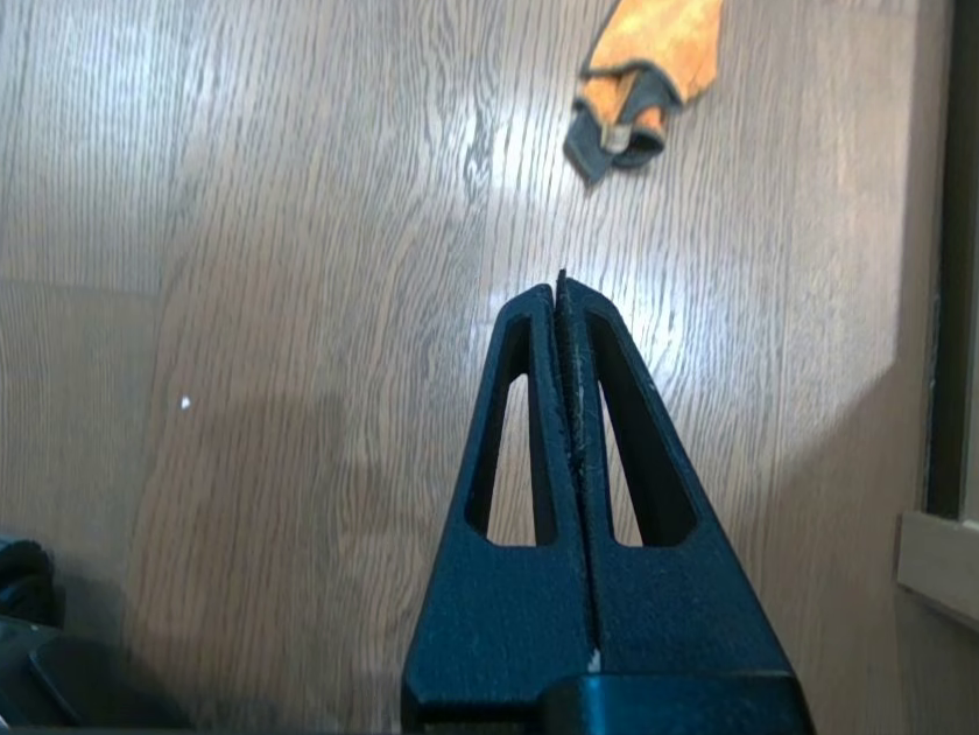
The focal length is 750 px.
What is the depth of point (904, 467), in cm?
62.2
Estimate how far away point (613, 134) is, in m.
0.61
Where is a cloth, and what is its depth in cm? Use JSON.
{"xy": [650, 63], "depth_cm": 59.5}
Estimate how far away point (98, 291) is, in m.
0.60
